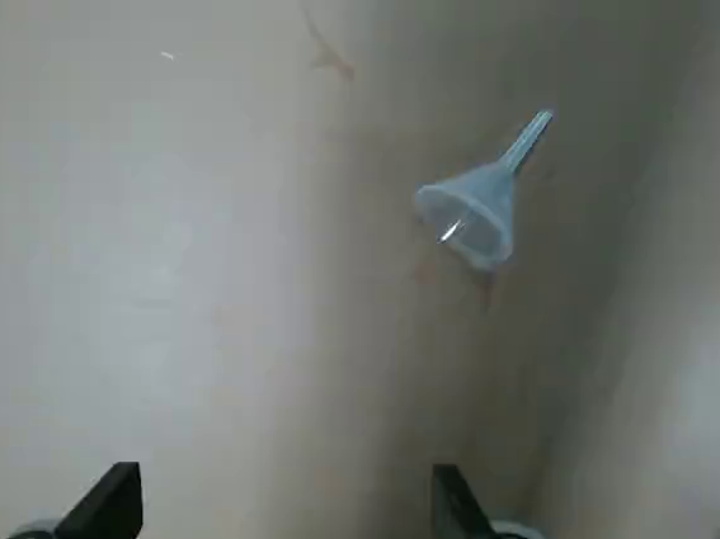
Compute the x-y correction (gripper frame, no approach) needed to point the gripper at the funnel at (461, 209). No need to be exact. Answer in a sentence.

It's 0.13m right and 0.10m up.

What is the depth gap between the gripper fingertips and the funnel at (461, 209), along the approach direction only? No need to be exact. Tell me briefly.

Estimated 0.30m.

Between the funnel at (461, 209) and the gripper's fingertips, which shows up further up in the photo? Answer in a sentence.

The funnel at (461, 209) is further up in the photo.

